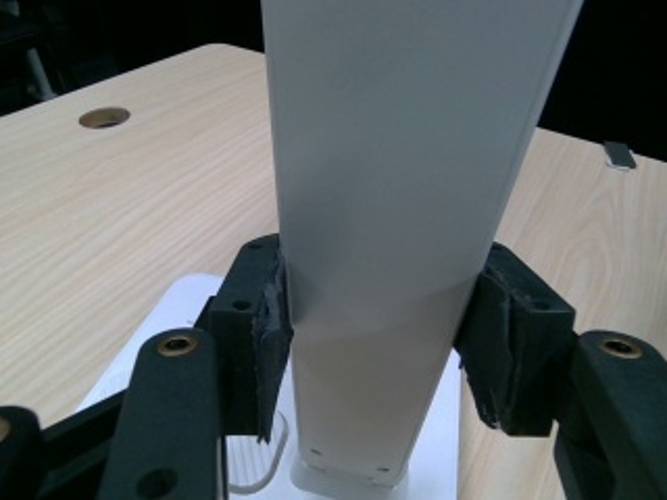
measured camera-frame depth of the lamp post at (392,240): 8.2cm
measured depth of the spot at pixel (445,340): 9.8cm
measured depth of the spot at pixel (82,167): 38.5cm
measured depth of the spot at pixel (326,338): 10.9cm
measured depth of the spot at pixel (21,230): 32.1cm
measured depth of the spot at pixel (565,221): 35.3cm
